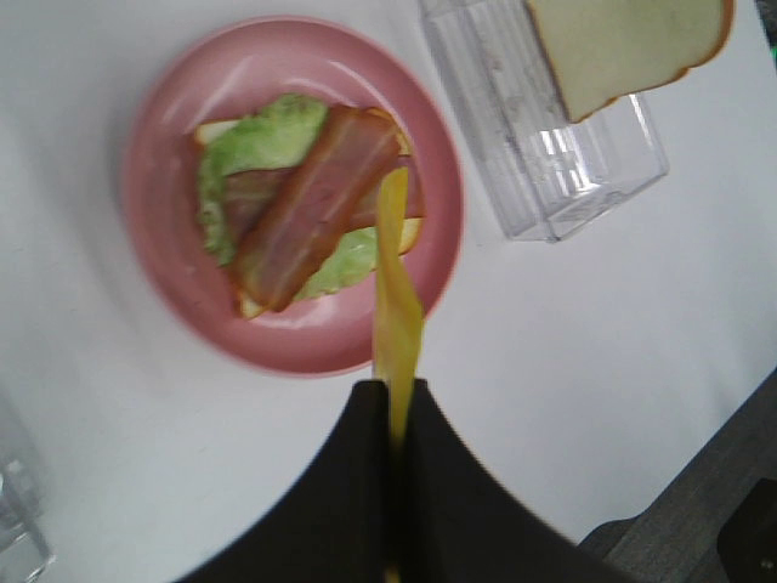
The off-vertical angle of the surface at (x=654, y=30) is 3 deg.
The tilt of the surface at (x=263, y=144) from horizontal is 3 deg.
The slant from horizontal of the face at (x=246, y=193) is 5 deg.
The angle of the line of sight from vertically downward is 28 deg.
